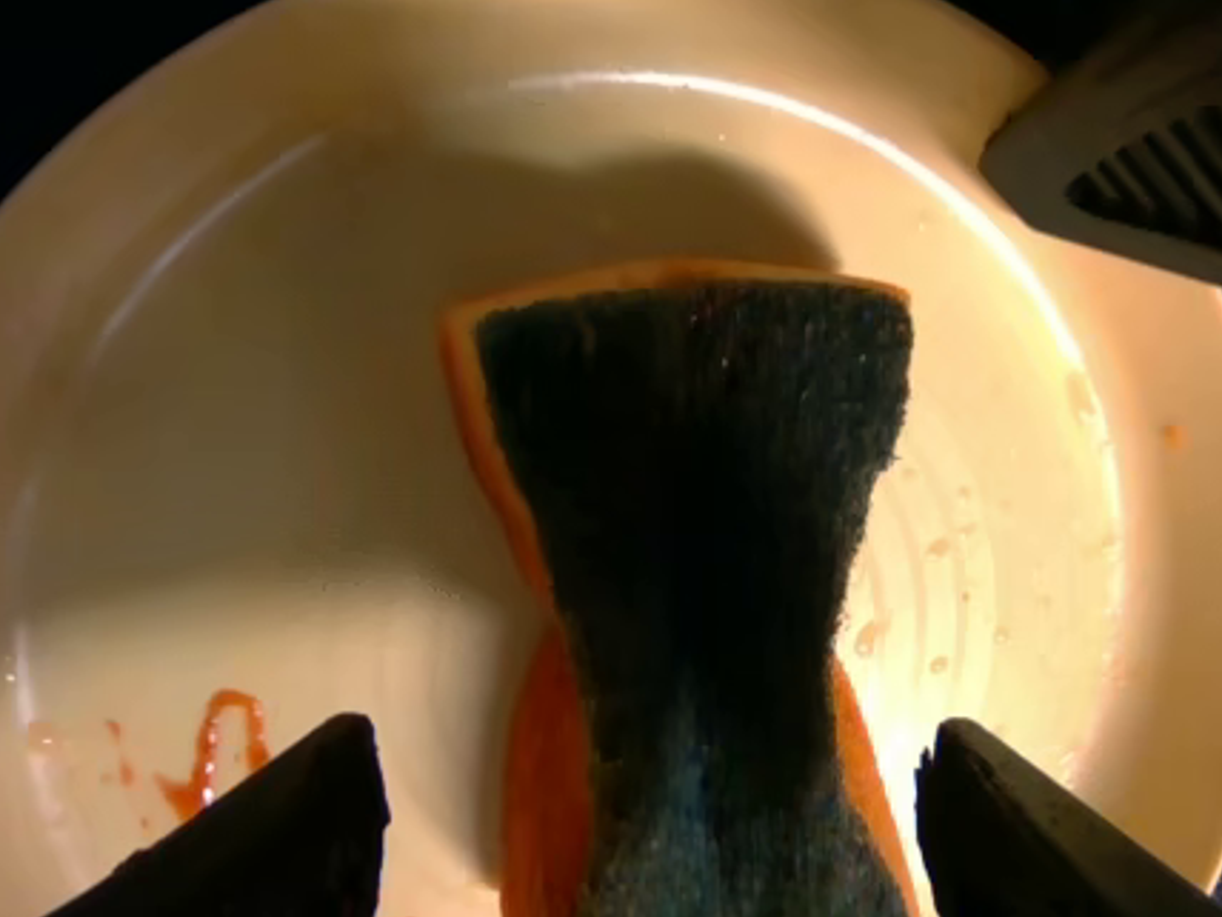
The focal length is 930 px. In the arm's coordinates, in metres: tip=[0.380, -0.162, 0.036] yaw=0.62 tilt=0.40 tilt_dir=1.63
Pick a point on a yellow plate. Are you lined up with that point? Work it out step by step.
Yellow plate: pixel (167, 518)
Where the gripper would land: (631, 739)
Gap right in the picture ≈ -0.054 m
Gap up in the picture ≈ 0.020 m
Picture right, in the arm's axes = (cos(yaw), sin(yaw)) = (cos(0.62), sin(0.62)) = (0.814, 0.581)
Picture up, in the arm's axes = (-sin(yaw), cos(yaw)) = (-0.581, 0.814)
Move = gap right × picture right + gap up × picture up = -0.054 × (0.814, 0.581) + 0.020 × (-0.581, 0.814) = (-0.056, -0.015) m
Goal = tip + move = (0.380, -0.162) + (-0.056, -0.015) = (0.324, -0.177) m
Length of the move = √((-0.056)² + (-0.015)²) = 0.058 m
Lined up (within 0.02 m)? 0.058 ≥ 0.02, so no
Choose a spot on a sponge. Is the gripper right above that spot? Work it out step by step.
Sponge: pixel (680, 384)
Where the gripper would land: (631, 739)
Gap right in the picture ≈ 0.005 m
Gap up in the picture ≈ 0.040 m
Picture right, in the arm's axes = (cos(yaw), sin(yaw)) = (cos(0.62), sin(0.62)) = (0.814, 0.581)
Picture up, in the arm's axes = (-sin(yaw), cos(yaw)) = (-0.581, 0.814)
Move = gap right × picture right + gap up × picture up = 0.005 × (0.814, 0.581) + 0.040 × (-0.581, 0.814) = (-0.019, 0.035) m
Goal = tip + move = (0.380, -0.162) + (-0.019, 0.035) = (0.361, -0.127) m
Length of the move = √((-0.019)² + 0.035²) = 0.040 m
Lined up (within 0.02 m)? 0.040 ≥ 0.02, so no
